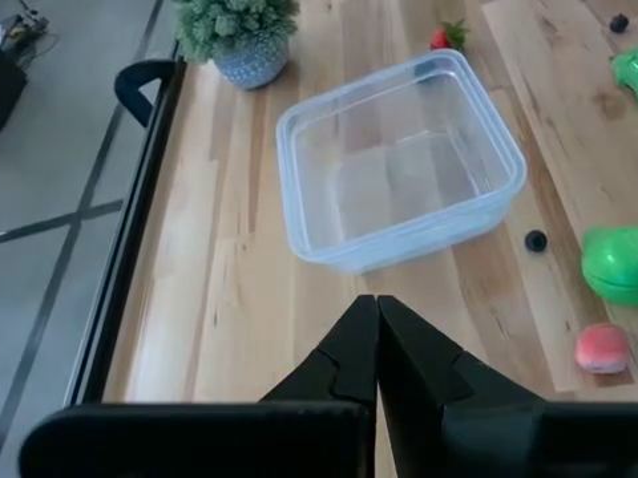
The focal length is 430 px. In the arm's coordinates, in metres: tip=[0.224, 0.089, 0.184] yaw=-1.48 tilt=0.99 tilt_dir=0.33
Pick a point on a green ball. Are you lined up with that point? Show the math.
Green ball: pixel (630, 259)
Where the gripper would land, going straight down: (470, 444)
Offset right in the picture ≈ 0.109 m
Offset up in the picture ≈ 0.085 m
Picture right, in the arm's axes = (cos(yaw), sin(yaw)) = (cos(-1.48), sin(-1.48)) = (0.091, -0.996)
Picture up, in the arm's axes = (-sin(yaw), cos(yaw)) = (0.996, 0.091)
Move = offset right × picture right + offset up × picture up = 0.109 × (0.091, -0.996) + 0.085 × (0.996, 0.091) = (0.095, -0.101) m
New position = tip + move = (0.224, 0.089) + (0.095, -0.101) = (0.319, -0.012) m
Distance to move = √(0.095² + (-0.101)²) = 0.139 m
Lined up (within 0.02 m)? 0.139 ≥ 0.02, so no
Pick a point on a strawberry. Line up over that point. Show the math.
Strawberry: pixel (451, 35)
Where the gripper would land, going straight down: (470, 444)
Offset right in the picture ≈ 0.045 m (as if seen from straight overhead; perspective puts the point's pixel left of the landing spot)
Offset up in the picture ≈ 0.369 m
Picture right, in the arm's axes = (cos(yaw), sin(yaw)) = (cos(-1.48), sin(-1.48)) = (0.091, -0.996)
Picture up, in the arm's axes = (-sin(yaw), cos(yaw)) = (0.996, 0.091)
Move = offset right × picture right + offset up × picture up = 0.045 × (0.091, -0.996) + 0.369 × (0.996, 0.091) = (0.372, -0.011) m
New position = tip + move = (0.224, 0.089) + (0.372, -0.011) = (0.596, 0.078) m
Distance to move = √(0.372² + (-0.011)²) = 0.372 m
Already lined up (within 0.02 m)? 0.372 ≥ 0.02, so no
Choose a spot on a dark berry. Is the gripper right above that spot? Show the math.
Dark berry: pixel (536, 238)
Where the gripper would land, going straight down: (470, 444)
Offset right in the picture ≈ 0.068 m
Offset up in the picture ≈ 0.131 m
Picture right, in the arm's axes = (cos(yaw), sin(yaw)) = (cos(-1.48), sin(-1.48)) = (0.091, -0.996)
Picture up, in the arm's axes = (-sin(yaw), cos(yaw)) = (0.996, 0.091)
Move = offset right × picture right + offset up × picture up = 0.068 × (0.091, -0.996) + 0.131 × (0.996, 0.091) = (0.137, -0.056) m
New position = tip + move = (0.224, 0.089) + (0.137, -0.056) = (0.361, 0.033) m
Distance to move = √(0.137² + (-0.056)²) = 0.148 m
Lined up (within 0.02 m)? 0.148 ≥ 0.02, so no
